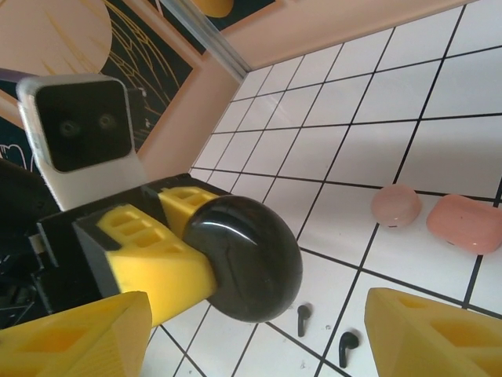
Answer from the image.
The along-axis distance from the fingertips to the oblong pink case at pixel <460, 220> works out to 16 cm.
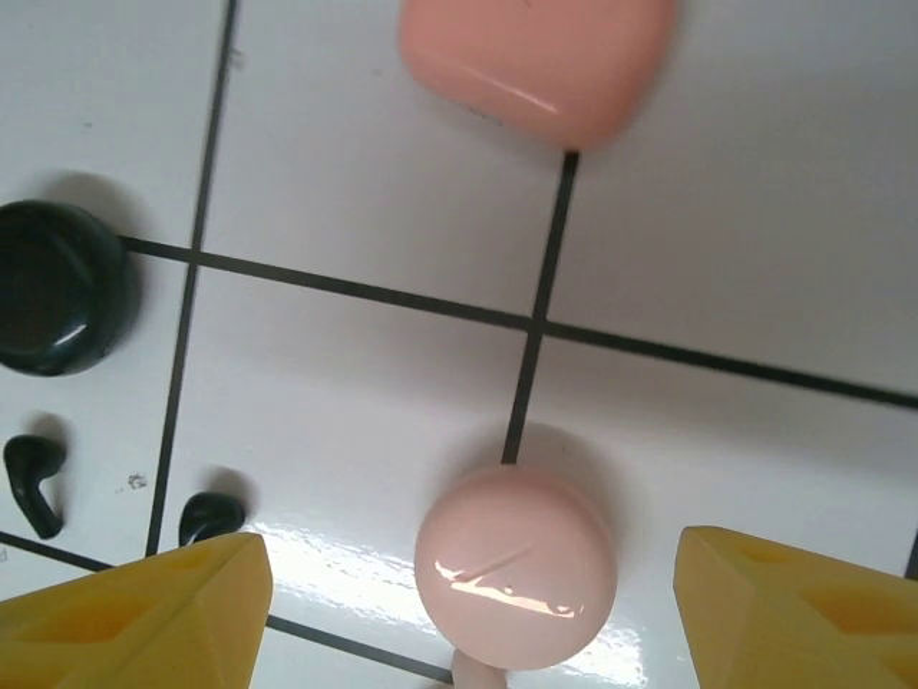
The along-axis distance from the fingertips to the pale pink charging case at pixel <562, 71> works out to 7 cm.
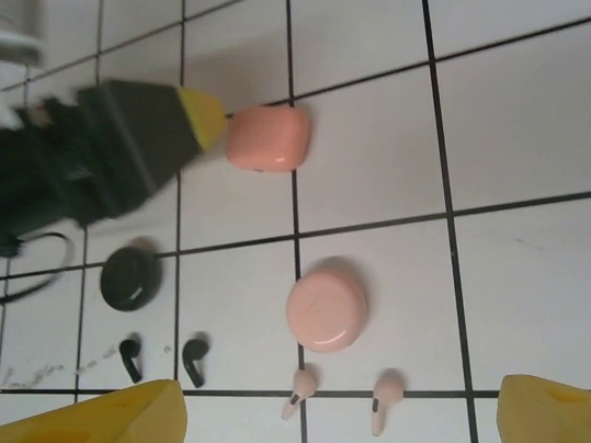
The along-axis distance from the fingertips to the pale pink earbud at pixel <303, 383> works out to 13 cm.
